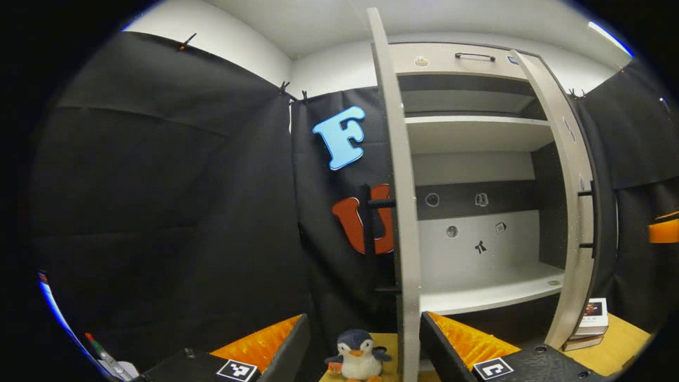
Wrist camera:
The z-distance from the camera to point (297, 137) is 115.5 centimeters.
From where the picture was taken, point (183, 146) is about 59.0 centimeters away.
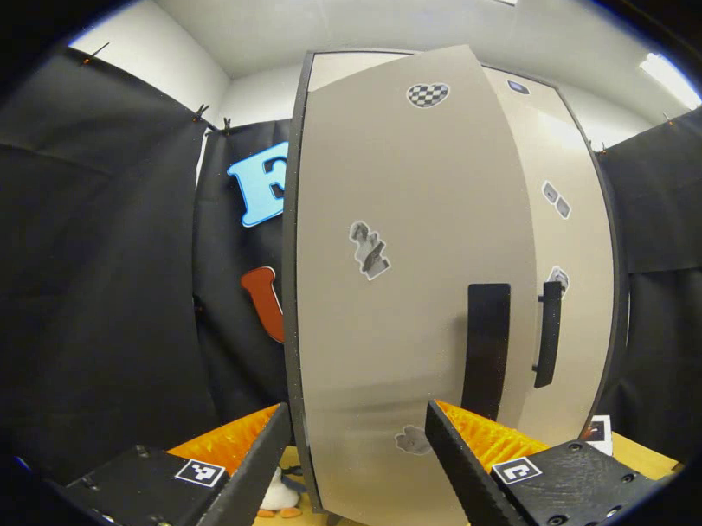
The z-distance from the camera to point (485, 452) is 7.5 centimeters.
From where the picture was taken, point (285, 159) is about 97.4 centimeters away.
